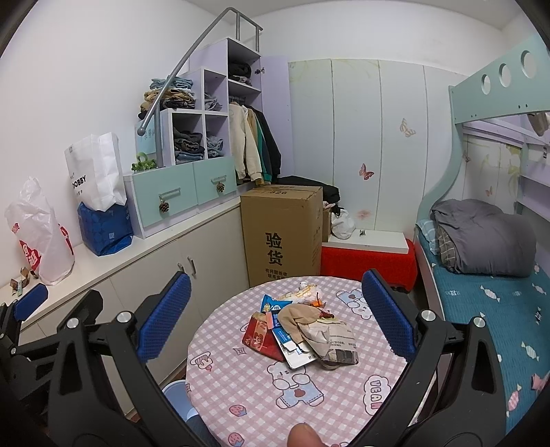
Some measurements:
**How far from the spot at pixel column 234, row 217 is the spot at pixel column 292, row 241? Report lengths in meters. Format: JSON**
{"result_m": 0.39}

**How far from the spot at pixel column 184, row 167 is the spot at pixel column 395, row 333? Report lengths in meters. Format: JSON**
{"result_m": 1.11}

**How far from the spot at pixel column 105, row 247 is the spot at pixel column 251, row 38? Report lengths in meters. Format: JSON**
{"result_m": 2.06}

